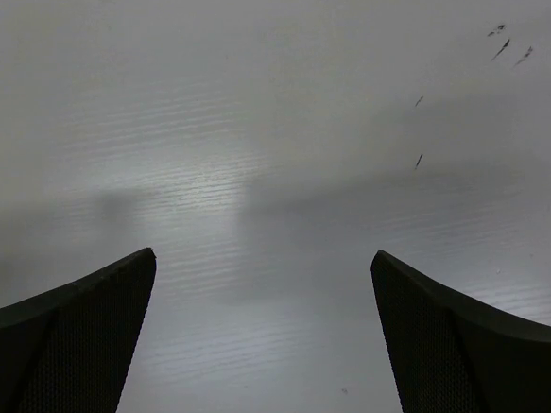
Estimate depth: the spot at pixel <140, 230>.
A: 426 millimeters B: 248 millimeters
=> B
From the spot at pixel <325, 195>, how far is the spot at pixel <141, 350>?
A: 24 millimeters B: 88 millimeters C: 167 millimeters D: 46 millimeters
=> C
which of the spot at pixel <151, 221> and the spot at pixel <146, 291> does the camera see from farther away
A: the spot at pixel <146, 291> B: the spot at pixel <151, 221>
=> B
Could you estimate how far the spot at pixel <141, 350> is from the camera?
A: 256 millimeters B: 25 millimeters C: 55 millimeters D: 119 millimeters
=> A
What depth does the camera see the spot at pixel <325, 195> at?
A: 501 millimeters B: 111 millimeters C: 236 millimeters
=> C
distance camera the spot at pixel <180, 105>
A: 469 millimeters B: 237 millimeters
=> B
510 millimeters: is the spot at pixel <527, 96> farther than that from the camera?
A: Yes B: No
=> B
